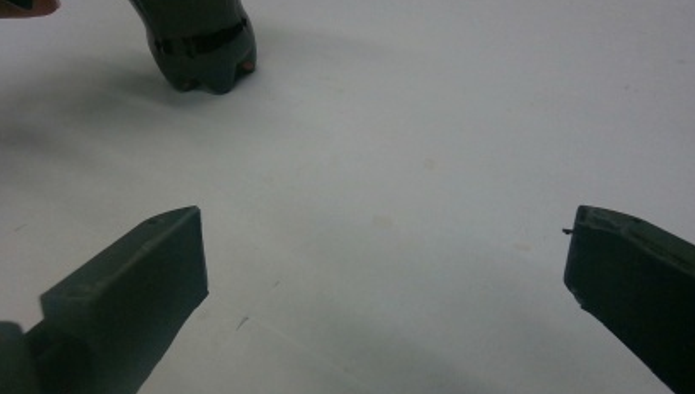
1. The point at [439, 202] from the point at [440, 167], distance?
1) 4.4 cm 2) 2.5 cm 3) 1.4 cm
2)
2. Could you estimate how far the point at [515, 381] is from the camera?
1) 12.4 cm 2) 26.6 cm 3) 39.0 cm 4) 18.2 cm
1)
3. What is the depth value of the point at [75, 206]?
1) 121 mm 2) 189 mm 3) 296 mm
2)
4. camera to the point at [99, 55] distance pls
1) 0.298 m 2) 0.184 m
1)
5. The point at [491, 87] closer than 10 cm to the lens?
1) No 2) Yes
1)
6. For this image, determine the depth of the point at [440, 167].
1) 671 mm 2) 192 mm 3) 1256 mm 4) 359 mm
2)
